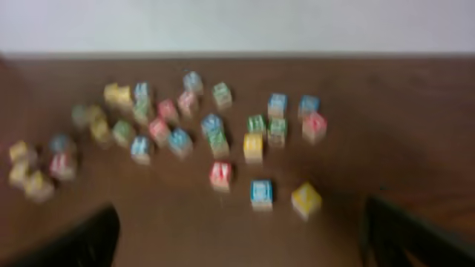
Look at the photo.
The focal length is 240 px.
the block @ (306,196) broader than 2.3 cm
Yes
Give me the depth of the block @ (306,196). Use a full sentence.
From the viewpoint of this photo, the block @ (306,196) is 33.6 cm away.
